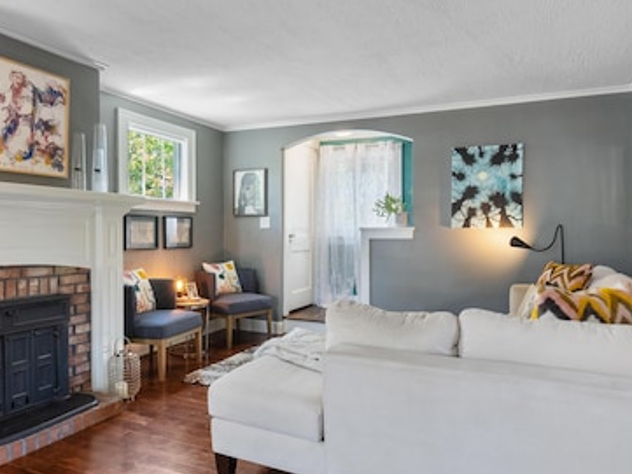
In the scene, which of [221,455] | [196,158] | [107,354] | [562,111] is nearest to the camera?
[221,455]

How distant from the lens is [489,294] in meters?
4.55

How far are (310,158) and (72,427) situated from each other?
445cm

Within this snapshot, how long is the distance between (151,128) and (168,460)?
3172mm

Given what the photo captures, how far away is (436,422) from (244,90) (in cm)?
322

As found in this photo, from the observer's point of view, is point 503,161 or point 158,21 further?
point 503,161

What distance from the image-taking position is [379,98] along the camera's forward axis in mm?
4440

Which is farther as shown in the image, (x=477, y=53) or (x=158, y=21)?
(x=477, y=53)

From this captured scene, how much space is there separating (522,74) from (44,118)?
3461 mm

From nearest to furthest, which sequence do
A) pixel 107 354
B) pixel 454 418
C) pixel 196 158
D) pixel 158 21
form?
pixel 454 418 → pixel 158 21 → pixel 107 354 → pixel 196 158

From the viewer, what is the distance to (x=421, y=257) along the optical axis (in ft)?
15.8

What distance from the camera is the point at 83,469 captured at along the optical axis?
2.31 m

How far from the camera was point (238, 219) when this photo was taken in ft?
18.4

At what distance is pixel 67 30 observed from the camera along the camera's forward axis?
2.79 metres

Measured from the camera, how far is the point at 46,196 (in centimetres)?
276

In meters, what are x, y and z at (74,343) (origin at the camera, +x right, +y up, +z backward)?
(-1.60, -0.71, -3.10)

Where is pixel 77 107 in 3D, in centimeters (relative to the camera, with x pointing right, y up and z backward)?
(-164, 89, -325)

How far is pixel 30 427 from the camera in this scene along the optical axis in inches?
98.7

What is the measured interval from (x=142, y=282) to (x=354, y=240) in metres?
3.06

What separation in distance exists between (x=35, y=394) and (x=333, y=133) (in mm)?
3681

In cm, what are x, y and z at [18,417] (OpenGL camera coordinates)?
(-168, -102, -264)

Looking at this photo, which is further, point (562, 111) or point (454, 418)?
point (562, 111)

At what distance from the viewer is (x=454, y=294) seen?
4679 mm
